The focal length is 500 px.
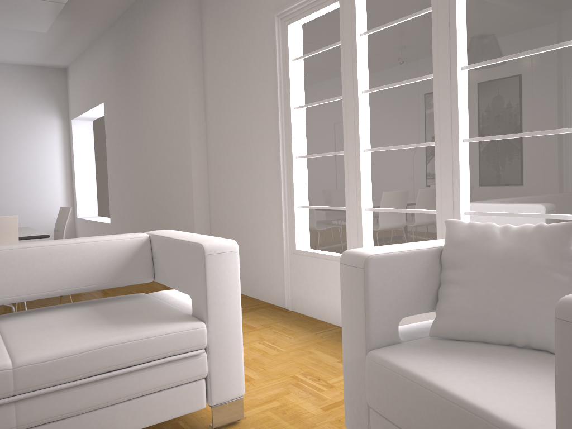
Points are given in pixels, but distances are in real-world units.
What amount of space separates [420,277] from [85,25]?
709 centimetres

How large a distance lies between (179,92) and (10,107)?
5657 mm

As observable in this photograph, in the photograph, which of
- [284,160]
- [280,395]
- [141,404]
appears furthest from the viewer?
[284,160]

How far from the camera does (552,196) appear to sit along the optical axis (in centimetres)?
242

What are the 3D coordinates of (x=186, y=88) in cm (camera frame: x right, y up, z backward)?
(-106, 123, -529)

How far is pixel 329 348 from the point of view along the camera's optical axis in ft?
10.6

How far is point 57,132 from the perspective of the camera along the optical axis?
9.83 metres

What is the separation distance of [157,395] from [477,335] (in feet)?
4.23

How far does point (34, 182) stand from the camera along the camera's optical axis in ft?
31.5

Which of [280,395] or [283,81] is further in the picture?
[283,81]

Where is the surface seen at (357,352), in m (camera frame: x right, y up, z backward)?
(0.26, -0.55, -1.83)

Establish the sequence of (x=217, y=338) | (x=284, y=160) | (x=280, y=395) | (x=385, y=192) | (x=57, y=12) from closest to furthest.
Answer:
(x=217, y=338) < (x=280, y=395) < (x=385, y=192) < (x=284, y=160) < (x=57, y=12)

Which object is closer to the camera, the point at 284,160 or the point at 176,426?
the point at 176,426

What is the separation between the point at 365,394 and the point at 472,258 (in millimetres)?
632

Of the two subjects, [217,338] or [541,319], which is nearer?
[541,319]

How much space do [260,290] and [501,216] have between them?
2533 mm

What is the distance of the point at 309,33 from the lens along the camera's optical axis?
12.8ft

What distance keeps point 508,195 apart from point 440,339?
1.12 meters

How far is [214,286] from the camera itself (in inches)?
86.1

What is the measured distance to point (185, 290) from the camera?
2.34m

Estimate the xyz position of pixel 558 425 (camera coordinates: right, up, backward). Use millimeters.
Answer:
(607, -494, -1104)

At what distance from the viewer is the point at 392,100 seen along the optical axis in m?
3.23

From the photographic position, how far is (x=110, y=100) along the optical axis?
24.8 feet
